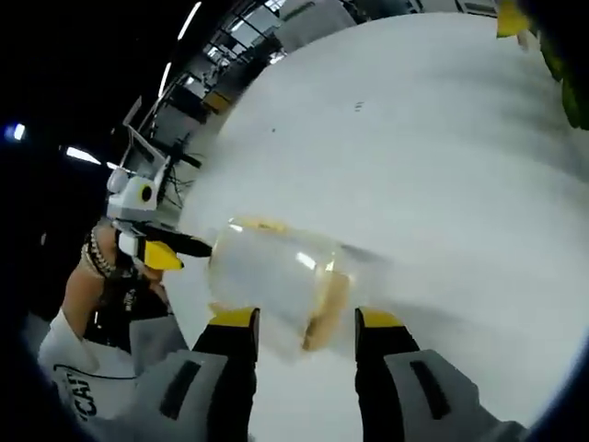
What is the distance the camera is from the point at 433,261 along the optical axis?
14.9 cm

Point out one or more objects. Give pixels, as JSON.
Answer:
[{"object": "yellow latch", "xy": [324, 304]}, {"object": "container", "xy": [276, 276]}]

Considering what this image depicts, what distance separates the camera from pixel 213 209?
474 mm

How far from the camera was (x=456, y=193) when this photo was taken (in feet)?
0.49

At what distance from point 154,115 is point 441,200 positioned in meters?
6.71

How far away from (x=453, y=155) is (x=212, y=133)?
4691 millimetres

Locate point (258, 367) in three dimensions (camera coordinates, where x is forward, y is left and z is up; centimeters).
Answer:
(22.5, 6.5, -21.2)

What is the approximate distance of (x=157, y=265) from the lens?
0.17 meters

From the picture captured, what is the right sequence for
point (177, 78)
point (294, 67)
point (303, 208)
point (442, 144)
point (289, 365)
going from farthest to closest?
1. point (177, 78)
2. point (294, 67)
3. point (303, 208)
4. point (289, 365)
5. point (442, 144)

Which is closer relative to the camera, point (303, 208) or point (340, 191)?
point (340, 191)

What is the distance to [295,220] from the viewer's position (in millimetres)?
275

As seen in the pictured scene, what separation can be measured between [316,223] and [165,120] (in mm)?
6498

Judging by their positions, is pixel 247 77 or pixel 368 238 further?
pixel 247 77

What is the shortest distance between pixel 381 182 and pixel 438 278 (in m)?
0.12

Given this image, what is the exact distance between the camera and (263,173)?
0.37 meters

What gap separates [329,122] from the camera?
30.1 centimetres

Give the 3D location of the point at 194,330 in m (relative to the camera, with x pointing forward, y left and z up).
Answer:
(0.368, 0.260, -0.257)

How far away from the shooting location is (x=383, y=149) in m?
0.22
